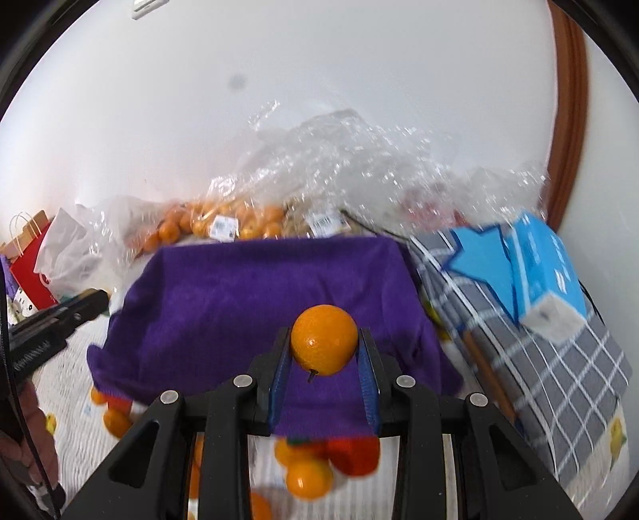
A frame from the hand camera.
The true width of the orange at [324, 333] is 3 centimetres.
